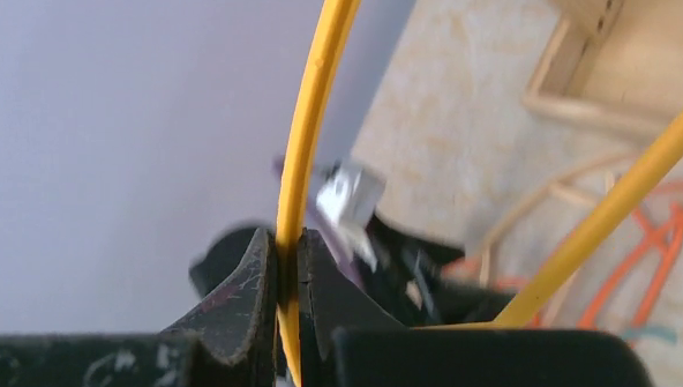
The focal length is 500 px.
Operator: I want to know how far the surface at x=545, y=158 is from the camera. [centimetres] Digits only.
Robot: 55.5
Operator: What is the distance between the camera and the surface at x=550, y=154, in centimetres? Digits only.
Robot: 55.2
Operator: Looking at this photo, what's the depth of the surface at x=575, y=193, in centimetres? Digits only.
Robot: 51.7
Operator: how far away is the surface at x=217, y=97 from the camera in this shot
[centimetres] Digits only.
Robot: 67.1
